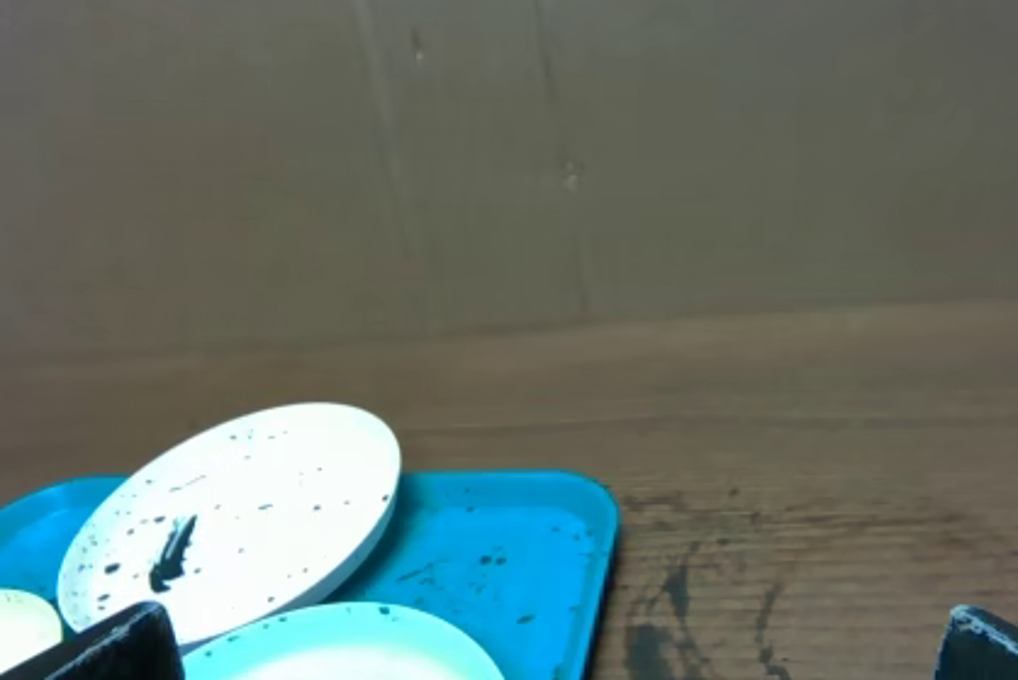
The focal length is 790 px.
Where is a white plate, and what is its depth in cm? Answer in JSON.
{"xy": [232, 532], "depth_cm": 43.6}
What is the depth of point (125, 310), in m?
0.77
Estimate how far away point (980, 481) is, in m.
0.38
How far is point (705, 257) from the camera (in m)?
0.59
